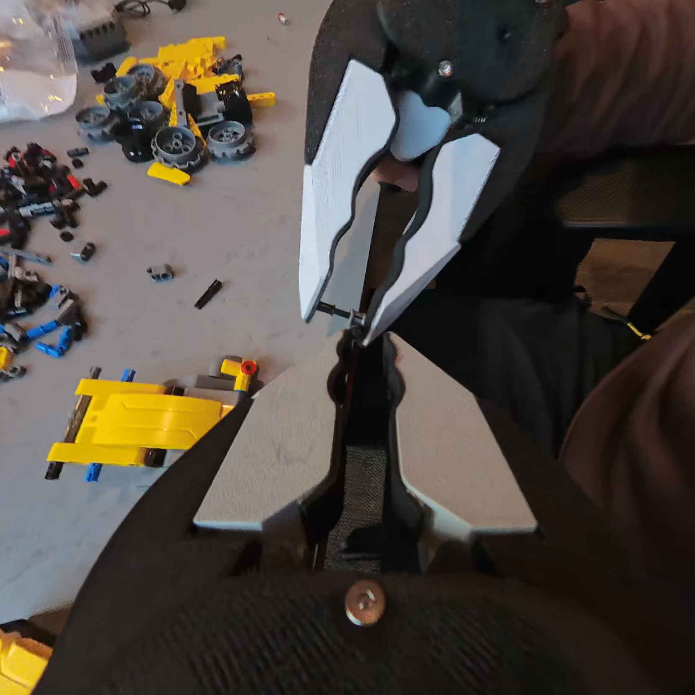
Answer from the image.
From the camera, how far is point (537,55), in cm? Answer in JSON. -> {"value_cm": 13.3}
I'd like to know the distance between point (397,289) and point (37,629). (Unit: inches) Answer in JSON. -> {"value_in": 8.5}
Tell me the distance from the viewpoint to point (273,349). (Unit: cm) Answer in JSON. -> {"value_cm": 21.4}
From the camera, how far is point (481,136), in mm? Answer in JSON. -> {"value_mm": 141}
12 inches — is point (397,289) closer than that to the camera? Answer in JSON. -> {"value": true}
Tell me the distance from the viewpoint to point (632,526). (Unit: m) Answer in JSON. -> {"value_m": 0.174}
